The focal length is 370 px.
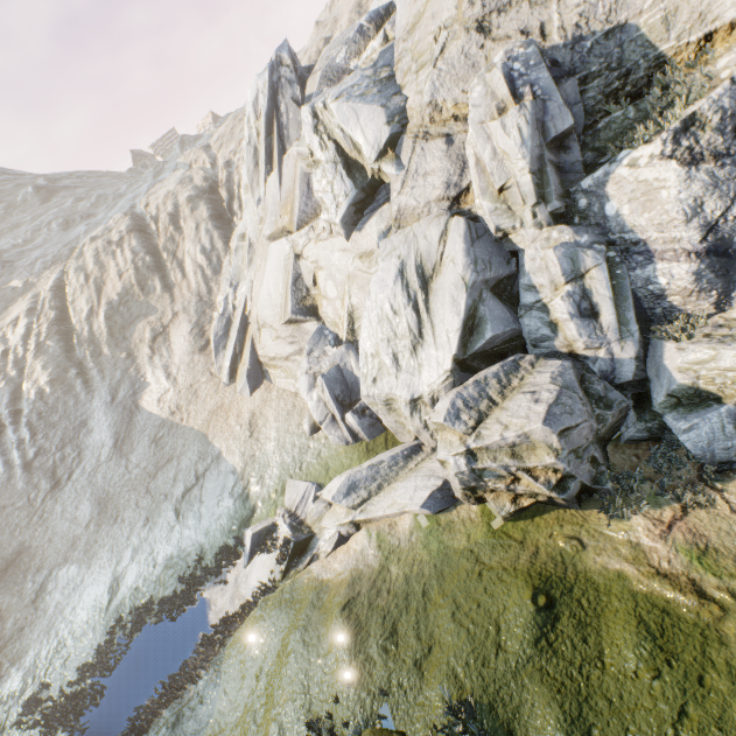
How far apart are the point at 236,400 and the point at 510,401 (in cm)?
1573

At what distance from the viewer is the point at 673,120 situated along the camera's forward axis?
721 centimetres

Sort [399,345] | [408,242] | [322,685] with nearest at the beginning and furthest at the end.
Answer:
[322,685], [399,345], [408,242]

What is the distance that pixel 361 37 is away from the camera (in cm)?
1510

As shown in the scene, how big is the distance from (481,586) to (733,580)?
12.8 feet

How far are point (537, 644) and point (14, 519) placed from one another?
91.4 feet

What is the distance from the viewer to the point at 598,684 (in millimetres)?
5488

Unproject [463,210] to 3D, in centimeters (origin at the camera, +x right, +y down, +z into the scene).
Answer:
(279, -460, 1089)

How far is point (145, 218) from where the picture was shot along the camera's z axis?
128 ft

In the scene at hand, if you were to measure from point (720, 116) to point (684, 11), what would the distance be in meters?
2.32

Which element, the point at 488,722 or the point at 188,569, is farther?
the point at 188,569

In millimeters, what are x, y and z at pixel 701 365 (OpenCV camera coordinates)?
(6059, -44, 6773)

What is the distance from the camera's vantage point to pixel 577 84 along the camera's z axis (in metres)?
8.72

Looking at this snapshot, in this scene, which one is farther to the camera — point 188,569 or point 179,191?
point 179,191

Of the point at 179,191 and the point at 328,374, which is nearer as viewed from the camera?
the point at 328,374

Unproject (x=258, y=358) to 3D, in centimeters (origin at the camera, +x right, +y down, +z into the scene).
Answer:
(-596, -51, 2027)

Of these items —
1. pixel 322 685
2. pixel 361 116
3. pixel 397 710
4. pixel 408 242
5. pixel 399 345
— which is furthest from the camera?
pixel 361 116

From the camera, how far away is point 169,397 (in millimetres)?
23160

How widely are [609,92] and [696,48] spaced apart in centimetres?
150

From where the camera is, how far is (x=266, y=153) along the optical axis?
19190mm

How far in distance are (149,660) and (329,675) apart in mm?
9061

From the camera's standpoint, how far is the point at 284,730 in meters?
7.55

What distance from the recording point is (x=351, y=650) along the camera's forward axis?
7789 mm
